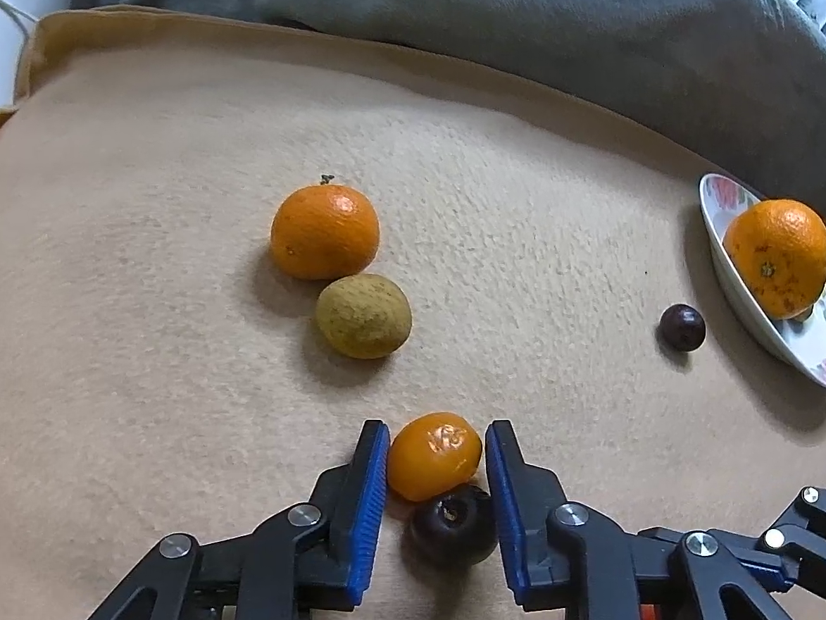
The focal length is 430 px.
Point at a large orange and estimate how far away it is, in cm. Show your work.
Location: (327, 227)
Edges: (270, 229), (379, 229)
Span in the image = 379 - 270 = 109 px
Actual span ≈ 3.6 cm
Distance = focal length × actual span / span in the image = 430 × 3.6 / 109 = 14.2 cm
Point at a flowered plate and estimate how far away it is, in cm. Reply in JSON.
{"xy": [722, 198], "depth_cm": 26.3}
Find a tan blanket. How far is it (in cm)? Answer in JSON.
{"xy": [103, 373], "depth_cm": 10.5}
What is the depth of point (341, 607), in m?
0.067
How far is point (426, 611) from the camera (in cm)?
10.0
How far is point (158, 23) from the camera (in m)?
0.172
